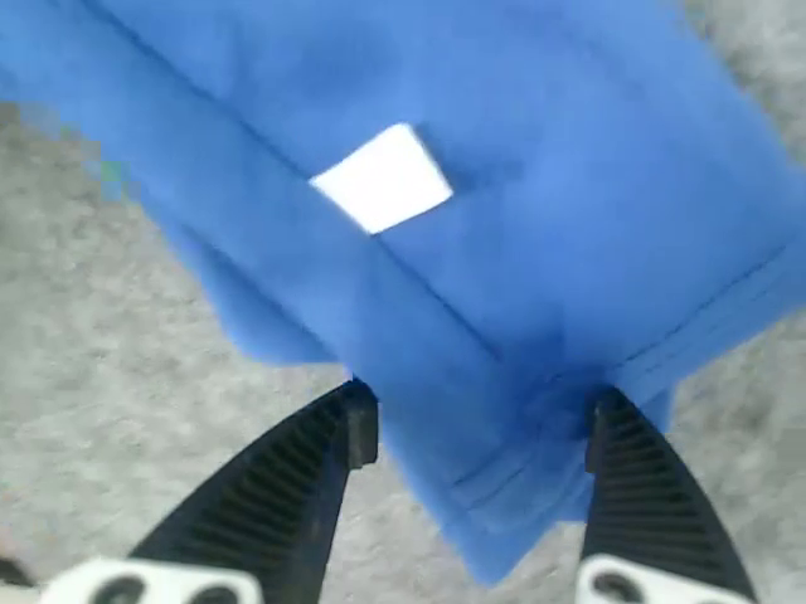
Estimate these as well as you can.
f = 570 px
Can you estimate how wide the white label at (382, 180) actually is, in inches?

about 1.0 in

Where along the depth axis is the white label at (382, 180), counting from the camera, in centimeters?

about 13.2 cm

